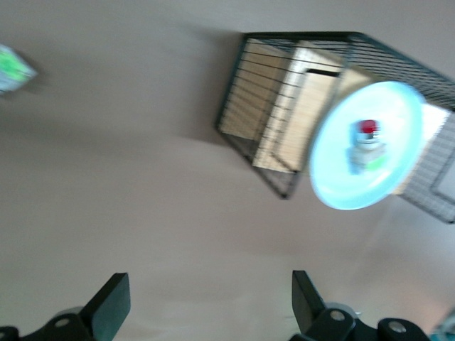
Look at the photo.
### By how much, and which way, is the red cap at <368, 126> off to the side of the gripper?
18.5cm to the right.

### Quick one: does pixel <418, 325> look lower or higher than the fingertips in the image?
Lower.

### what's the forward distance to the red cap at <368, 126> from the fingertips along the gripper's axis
Roughly 19.2cm.

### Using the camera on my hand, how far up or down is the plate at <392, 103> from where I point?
13.7cm up.

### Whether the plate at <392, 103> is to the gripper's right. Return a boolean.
True

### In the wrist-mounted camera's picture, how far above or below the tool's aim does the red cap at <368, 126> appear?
10.6cm up.

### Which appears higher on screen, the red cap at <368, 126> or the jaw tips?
The red cap at <368, 126>.

